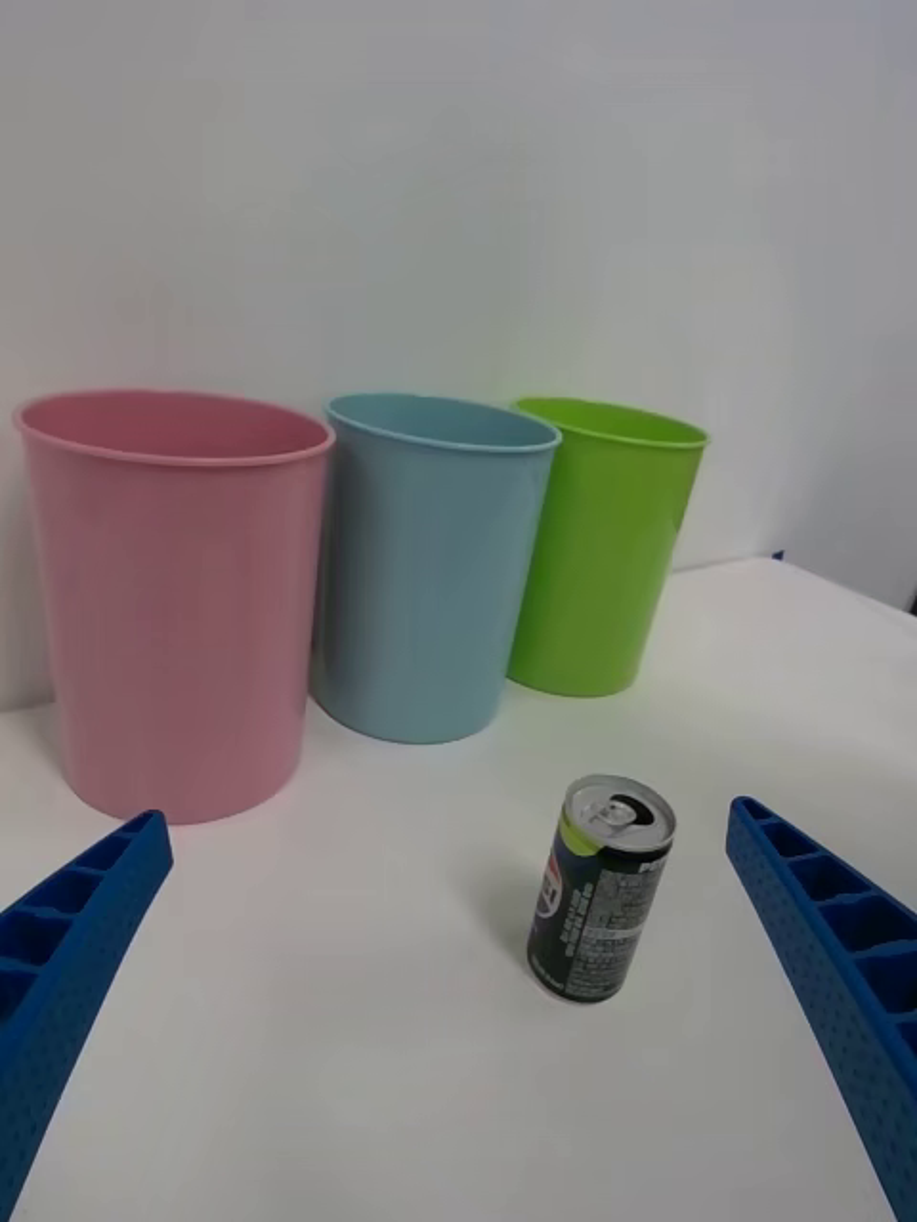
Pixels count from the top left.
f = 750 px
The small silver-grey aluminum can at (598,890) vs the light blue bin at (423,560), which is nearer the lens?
the small silver-grey aluminum can
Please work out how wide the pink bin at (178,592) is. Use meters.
~0.141 meters
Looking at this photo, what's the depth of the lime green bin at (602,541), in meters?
~0.577 meters
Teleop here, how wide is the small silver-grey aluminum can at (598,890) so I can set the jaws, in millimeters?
~51 millimeters
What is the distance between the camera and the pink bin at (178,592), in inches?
~14.8 inches
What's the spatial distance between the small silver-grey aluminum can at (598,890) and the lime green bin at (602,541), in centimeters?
~30.4 centimeters
